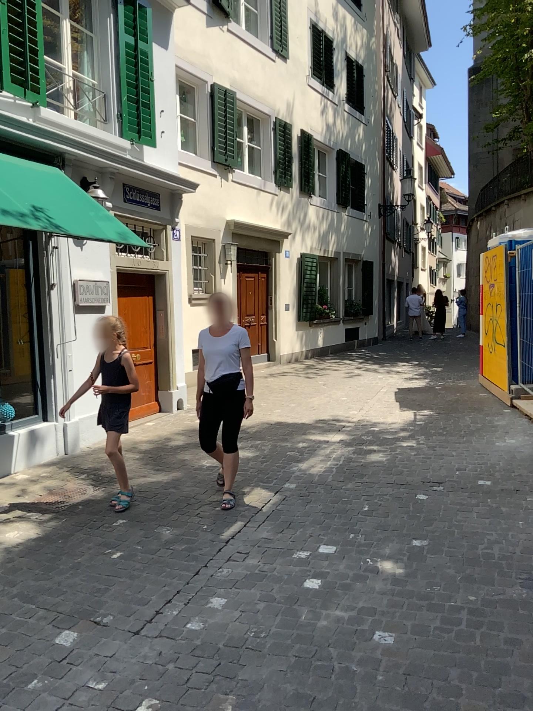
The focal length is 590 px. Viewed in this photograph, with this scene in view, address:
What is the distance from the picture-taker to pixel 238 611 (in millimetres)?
2984

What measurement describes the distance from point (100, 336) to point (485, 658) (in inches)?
130

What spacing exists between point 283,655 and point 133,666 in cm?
66

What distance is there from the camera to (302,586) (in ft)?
10.5

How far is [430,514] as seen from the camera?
411 centimetres

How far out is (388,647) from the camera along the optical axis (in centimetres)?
262

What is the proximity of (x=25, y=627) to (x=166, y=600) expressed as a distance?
0.69 m

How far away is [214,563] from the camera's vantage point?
3520 mm

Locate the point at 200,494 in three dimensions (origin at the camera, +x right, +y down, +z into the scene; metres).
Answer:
(-0.54, 1.12, 4.72)

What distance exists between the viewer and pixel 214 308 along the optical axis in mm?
4496

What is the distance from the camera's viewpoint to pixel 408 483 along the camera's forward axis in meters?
4.77

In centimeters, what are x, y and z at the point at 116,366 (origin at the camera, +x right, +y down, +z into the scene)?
(-113, 10, 443)

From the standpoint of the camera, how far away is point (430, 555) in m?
3.47

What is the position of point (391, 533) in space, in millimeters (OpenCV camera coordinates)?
(800, 1162, 3826)

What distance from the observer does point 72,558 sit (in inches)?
142
